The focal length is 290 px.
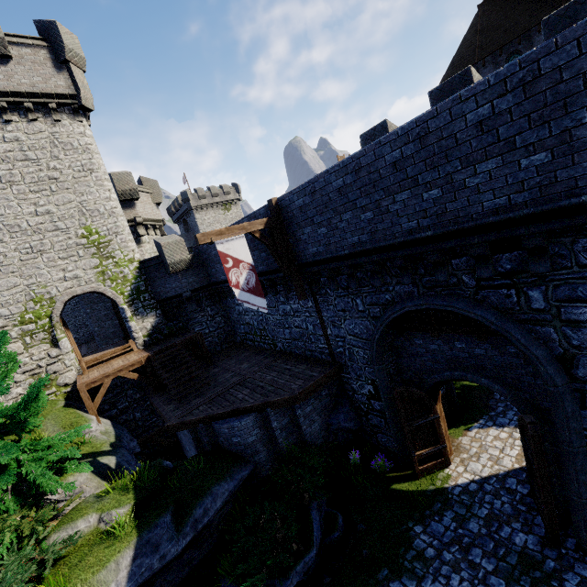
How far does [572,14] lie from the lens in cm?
699

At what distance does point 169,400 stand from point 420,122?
1435 cm

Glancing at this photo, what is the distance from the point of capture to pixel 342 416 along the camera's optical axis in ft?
39.6

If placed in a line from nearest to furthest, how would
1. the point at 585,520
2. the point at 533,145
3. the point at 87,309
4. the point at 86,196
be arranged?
1. the point at 533,145
2. the point at 585,520
3. the point at 86,196
4. the point at 87,309

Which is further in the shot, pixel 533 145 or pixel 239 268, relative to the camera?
pixel 239 268

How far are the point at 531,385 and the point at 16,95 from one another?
2446 centimetres

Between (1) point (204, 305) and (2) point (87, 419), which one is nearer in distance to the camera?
(2) point (87, 419)

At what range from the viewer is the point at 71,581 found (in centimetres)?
643

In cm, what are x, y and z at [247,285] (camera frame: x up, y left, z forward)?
(26, 156, 989)

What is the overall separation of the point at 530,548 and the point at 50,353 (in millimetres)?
20086

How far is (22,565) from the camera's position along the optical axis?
678 centimetres

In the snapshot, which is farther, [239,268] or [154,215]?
[154,215]

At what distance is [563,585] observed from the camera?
662 cm

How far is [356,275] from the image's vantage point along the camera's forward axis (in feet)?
32.2

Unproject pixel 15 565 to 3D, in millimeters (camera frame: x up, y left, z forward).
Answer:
(-6276, 6424, 6773)

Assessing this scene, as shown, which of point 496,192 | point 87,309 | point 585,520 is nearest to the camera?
point 496,192

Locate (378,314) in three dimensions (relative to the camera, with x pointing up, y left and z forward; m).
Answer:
(-0.68, -2.81, 9.73)

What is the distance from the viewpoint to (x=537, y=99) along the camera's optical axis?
4.90 metres

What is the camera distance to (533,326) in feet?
21.2

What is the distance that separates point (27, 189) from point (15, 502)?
14232 mm

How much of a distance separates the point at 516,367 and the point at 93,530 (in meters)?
12.4

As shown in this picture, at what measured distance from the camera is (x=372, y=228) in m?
8.20

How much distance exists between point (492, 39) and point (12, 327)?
41.2m
